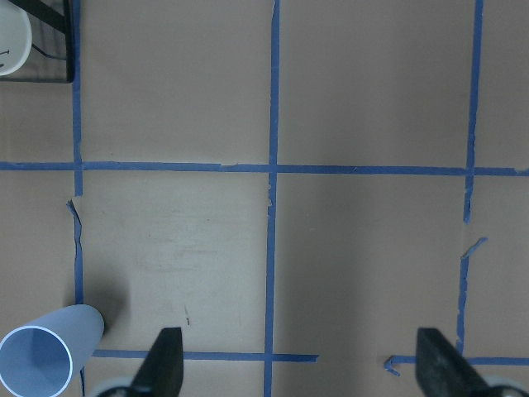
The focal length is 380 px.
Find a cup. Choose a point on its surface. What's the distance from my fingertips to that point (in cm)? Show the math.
Where the fingertips would meet: at (296, 337), depth ≈ 16.0 cm
Cup: at (43, 353), depth ≈ 43.8 cm
Ahead = object depth - fingertip depth = 43.8 - 16.0 = 27.8 cm
Right of the fingertips ≈ -27.0 cm
Down from the fingertips ≈ 12.1 cm
Total distance = √(ahead² + right² + down²) = √(27.8² + (-27.0)² + 12.1²) = 40.6 cm
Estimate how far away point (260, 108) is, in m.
0.464
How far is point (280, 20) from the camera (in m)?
0.456
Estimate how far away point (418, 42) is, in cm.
45.6
